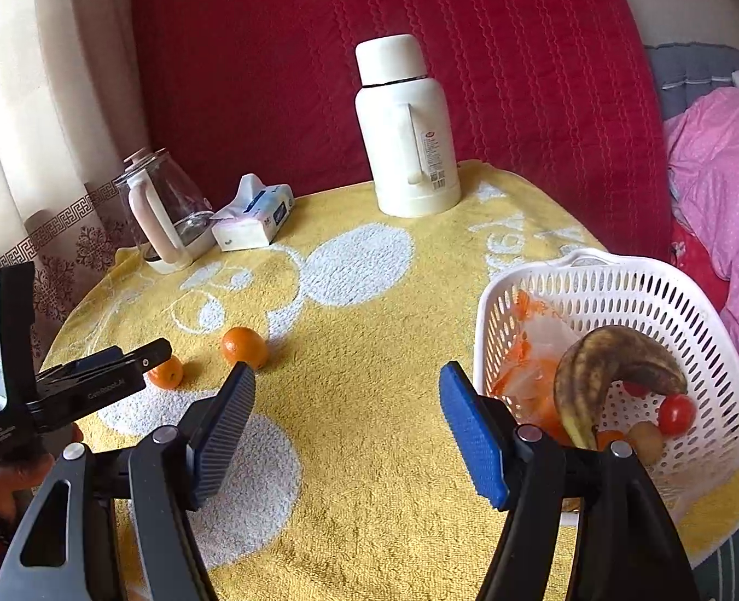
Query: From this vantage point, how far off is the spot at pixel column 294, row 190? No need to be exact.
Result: 972 millimeters
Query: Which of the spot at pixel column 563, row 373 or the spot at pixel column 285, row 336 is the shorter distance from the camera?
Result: the spot at pixel column 563, row 373
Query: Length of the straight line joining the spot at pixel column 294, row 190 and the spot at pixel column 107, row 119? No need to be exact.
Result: 682 millimeters
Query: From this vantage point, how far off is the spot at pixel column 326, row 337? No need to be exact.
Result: 300 millimeters
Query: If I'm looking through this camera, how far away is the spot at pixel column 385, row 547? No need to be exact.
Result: 152 millimeters
